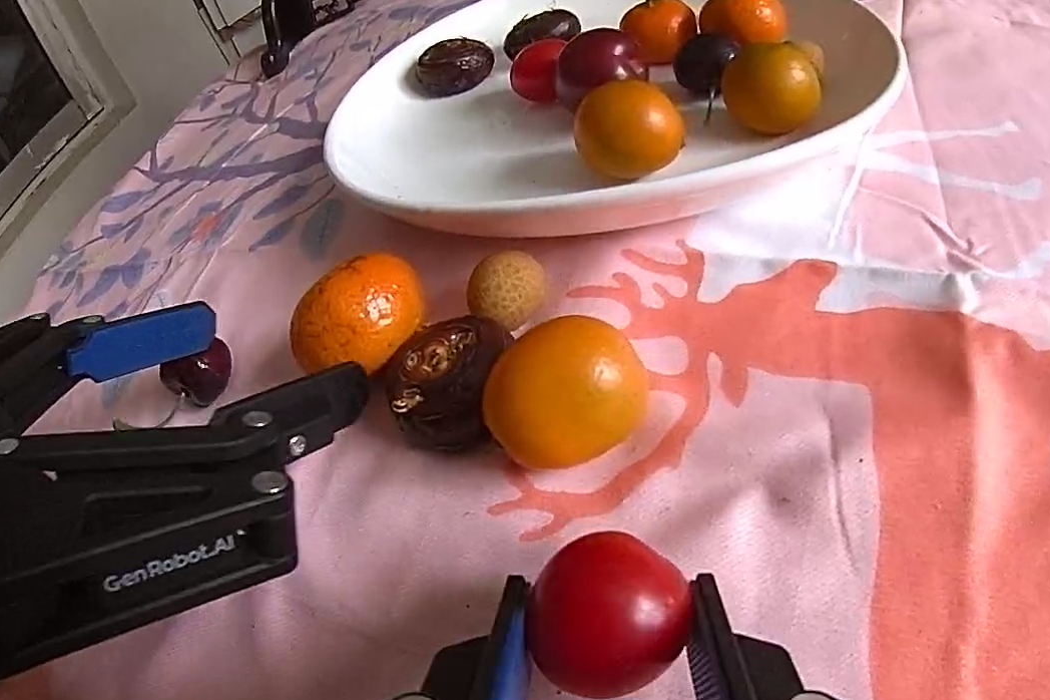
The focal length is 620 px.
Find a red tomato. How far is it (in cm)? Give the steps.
Location: (609, 605)
Edges: (558, 686), (654, 551)
Size in the image = sqrt((654 - 558)^2 + (686 - 551)^2) = 166 px
Actual size ≈ 3.0 cm
Distance = focal length * actual size / size in the image = 620 * 3.0 / 166 = 11.2 cm
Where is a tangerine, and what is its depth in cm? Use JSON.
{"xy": [359, 310], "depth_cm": 16.4}
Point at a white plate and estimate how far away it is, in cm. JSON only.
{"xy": [481, 160], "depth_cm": 23.7}
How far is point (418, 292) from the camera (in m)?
0.174
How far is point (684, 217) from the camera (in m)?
0.200
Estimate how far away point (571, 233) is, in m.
0.185
